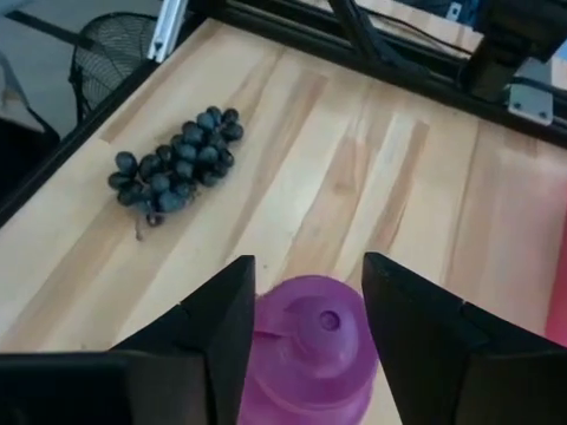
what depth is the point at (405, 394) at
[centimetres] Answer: Depth: 8.1 centimetres.
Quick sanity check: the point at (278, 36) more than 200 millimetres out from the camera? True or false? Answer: True.
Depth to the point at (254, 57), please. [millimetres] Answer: It's about 477 millimetres away.
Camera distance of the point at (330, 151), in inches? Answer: I'd estimate 16.1 inches.
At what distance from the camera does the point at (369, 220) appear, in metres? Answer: About 0.371 metres from the camera.
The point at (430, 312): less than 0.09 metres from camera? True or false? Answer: True.
